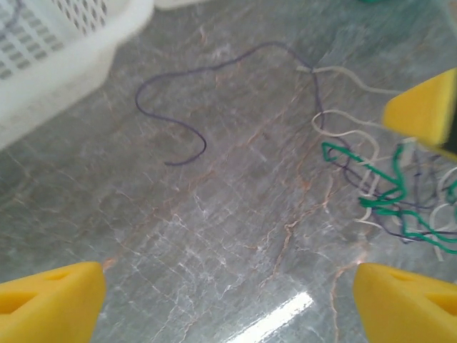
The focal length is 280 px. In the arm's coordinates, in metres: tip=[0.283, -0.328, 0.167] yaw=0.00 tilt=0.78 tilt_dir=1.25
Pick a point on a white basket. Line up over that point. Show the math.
White basket: pixel (58, 51)
Spot straight below the gripper: (177, 263)
Offset right in the picture ≈ -0.077 m
Offset up in the picture ≈ 0.108 m
Picture right, in the arm's axes = (cos(yaw), sin(yaw)) = (cos(0.00), sin(0.00)) = (1.000, 0.000)
Picture up, in the arm's axes = (-sin(yaw), cos(yaw)) = (0.000, 1.000)
Move = offset right × picture right + offset up × picture up = -0.077 × (1.000, 0.000) + 0.108 × (0.000, 1.000) = (-0.077, 0.108) m
Target = tip + move = (0.283, -0.328) + (-0.077, 0.108) = (0.206, -0.220) m
Distance to move = √((-0.077)² + 0.108²) = 0.133 m
Lined up already (within 0.02 m)? 0.133 ≥ 0.02, so no
